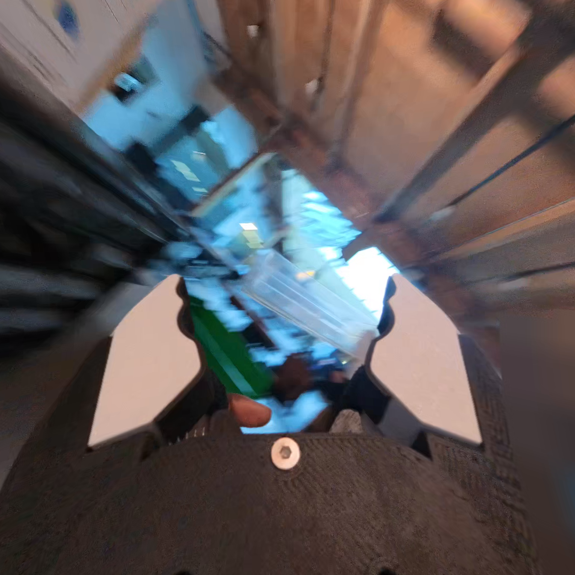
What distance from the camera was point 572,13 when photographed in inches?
49.73

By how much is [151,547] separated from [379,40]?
365.4cm

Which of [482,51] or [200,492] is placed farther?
[482,51]

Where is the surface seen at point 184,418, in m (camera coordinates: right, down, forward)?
(-0.028, 0.036, 0.066)

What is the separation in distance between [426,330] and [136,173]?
1.072 feet

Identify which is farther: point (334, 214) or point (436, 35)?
point (334, 214)

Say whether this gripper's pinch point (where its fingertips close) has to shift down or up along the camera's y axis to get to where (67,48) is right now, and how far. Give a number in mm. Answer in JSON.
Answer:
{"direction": "up", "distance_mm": 270}

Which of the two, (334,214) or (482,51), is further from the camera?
(334,214)

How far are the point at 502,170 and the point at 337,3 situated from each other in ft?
7.958

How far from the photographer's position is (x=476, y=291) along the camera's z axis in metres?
3.937

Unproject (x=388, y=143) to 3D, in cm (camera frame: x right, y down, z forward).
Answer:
(137.5, -195.6, 327.3)

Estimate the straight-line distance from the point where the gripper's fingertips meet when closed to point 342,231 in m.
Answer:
4.874

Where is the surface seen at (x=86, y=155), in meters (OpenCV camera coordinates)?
(-0.126, -0.082, 0.151)

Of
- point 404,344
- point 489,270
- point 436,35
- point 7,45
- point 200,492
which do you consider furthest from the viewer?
point 489,270

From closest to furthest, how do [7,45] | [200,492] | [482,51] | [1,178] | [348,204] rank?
[200,492], [1,178], [7,45], [482,51], [348,204]

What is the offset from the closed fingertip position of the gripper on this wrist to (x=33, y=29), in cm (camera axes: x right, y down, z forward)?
(-26.6, -26.1, 11.0)

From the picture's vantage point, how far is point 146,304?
0.098 metres

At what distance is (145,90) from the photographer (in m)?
4.224

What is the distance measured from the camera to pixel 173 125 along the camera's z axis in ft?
16.355

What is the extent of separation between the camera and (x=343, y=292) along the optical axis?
4.893m

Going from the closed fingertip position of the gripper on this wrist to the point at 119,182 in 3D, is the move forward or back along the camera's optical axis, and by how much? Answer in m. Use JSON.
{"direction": "forward", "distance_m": 0.038}

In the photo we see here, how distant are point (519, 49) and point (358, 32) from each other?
1.407 metres

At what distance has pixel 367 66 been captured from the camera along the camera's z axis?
2731 mm

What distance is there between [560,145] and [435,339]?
3067mm

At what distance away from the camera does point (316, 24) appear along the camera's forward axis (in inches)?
113.10

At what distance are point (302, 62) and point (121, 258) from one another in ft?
14.879

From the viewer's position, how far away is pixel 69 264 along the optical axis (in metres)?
0.223
